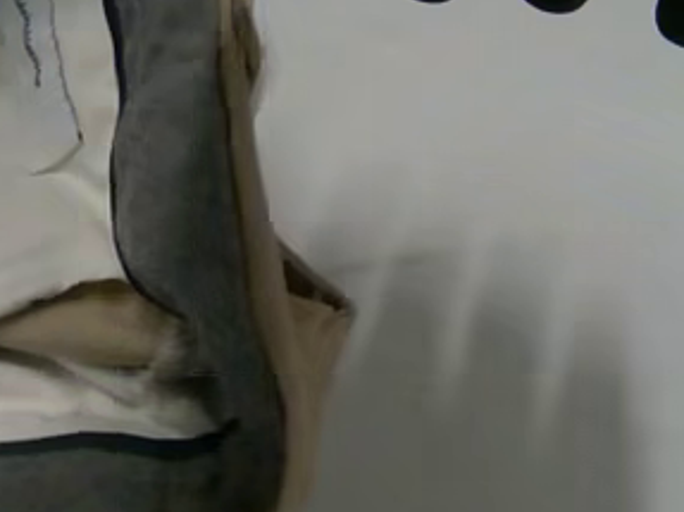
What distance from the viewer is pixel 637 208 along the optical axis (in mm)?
293

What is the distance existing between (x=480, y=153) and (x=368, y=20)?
0.100 meters

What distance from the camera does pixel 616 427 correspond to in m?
0.214

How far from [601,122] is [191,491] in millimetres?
218

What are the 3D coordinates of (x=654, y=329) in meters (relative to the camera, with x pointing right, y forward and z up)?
(0.079, 0.246, -0.019)

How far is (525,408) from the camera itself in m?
0.215

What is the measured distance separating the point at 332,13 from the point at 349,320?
7.43 inches

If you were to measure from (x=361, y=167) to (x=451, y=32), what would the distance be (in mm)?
114

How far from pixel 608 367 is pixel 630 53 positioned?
0.649 feet

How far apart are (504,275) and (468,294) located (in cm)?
1.5

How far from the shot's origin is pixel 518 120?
0.329 m

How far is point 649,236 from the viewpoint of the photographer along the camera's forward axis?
28.0cm

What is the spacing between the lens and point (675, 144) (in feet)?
1.082

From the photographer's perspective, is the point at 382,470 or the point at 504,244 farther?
the point at 504,244

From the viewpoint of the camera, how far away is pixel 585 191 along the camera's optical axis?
29.7 centimetres

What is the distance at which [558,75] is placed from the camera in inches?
14.30

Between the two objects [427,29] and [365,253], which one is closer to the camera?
[365,253]

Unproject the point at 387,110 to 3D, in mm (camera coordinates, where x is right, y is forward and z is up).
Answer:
(15, 324, 49)

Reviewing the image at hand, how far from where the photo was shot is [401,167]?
0.295 metres

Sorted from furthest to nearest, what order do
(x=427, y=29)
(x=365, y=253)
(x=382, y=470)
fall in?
(x=427, y=29) > (x=365, y=253) > (x=382, y=470)

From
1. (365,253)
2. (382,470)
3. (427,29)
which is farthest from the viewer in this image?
(427,29)

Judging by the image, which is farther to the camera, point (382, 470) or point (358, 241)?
point (358, 241)

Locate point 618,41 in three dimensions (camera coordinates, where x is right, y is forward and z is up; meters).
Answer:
(0.111, 0.398, 0.086)
